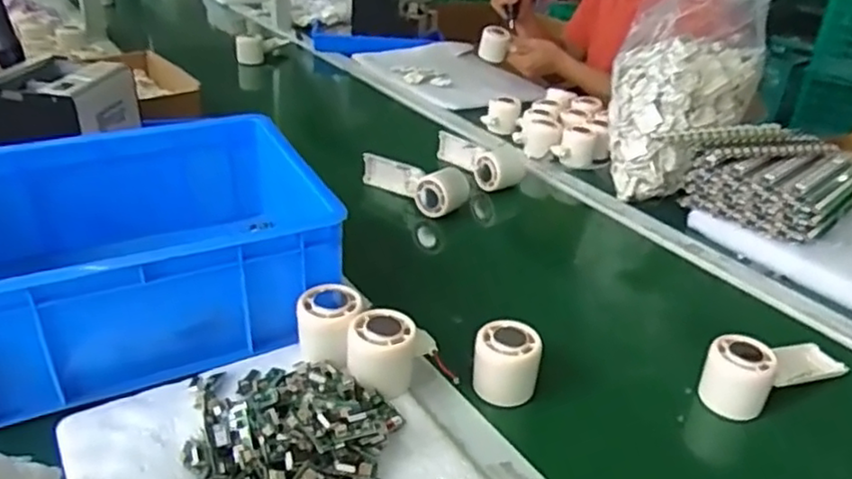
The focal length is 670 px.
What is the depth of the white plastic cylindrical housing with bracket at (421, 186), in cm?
94.2
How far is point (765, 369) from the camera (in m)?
0.599
